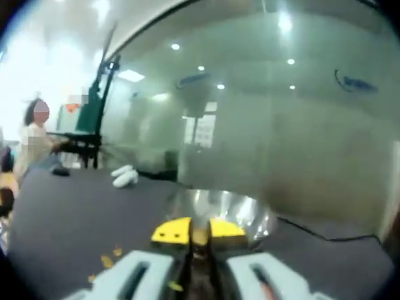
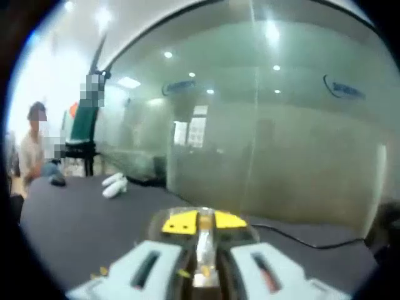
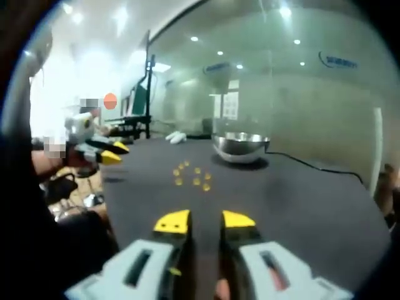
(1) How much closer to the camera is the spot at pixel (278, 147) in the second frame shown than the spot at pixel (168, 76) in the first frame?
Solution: 43.0 cm.
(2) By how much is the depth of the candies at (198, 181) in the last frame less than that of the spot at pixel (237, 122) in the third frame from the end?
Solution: 26.9 cm.
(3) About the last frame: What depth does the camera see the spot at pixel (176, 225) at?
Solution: 7.8 cm.
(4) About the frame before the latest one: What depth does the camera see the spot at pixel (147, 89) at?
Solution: 80.2 cm.
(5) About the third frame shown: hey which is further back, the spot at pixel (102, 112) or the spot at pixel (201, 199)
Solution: The spot at pixel (102, 112).
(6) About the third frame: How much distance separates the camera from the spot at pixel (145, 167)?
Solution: 36.4 cm.
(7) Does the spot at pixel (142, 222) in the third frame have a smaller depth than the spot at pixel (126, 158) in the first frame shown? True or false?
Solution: True.
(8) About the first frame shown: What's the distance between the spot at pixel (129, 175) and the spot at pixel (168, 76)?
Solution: 67.4 cm.
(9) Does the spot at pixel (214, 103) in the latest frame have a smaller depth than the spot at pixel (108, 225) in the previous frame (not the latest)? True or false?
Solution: False.
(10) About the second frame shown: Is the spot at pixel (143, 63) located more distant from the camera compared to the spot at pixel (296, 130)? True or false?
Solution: True.
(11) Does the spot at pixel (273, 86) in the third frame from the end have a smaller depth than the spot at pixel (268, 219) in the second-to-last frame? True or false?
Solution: False.
